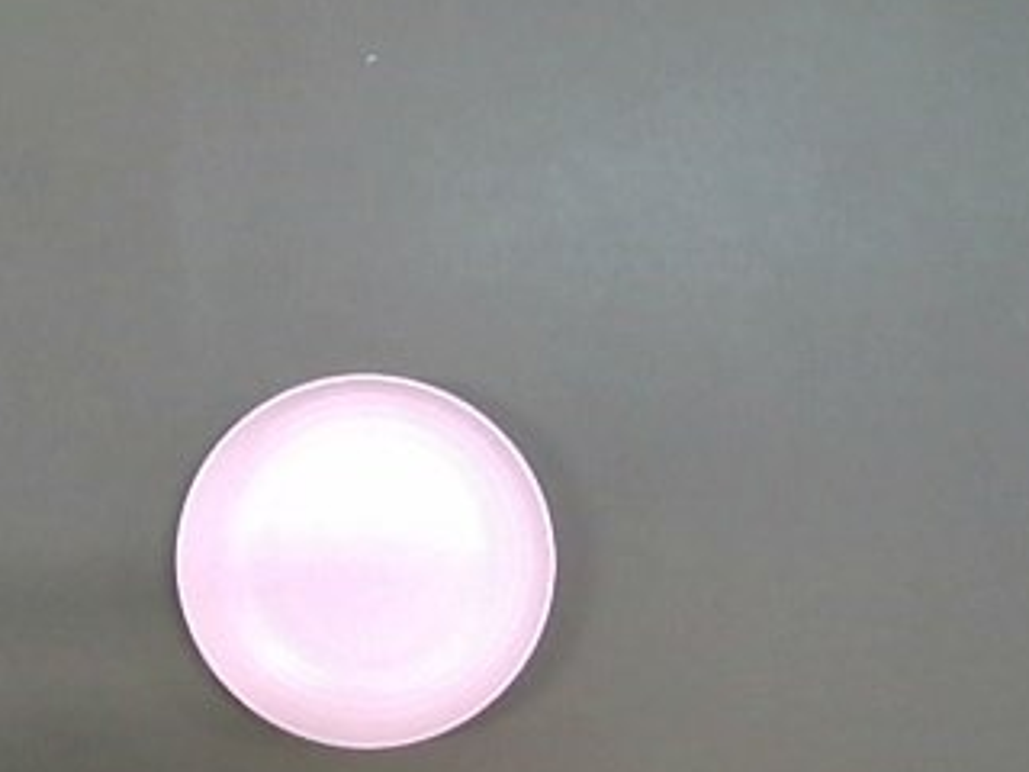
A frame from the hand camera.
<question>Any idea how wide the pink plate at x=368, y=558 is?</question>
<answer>19.7 cm</answer>
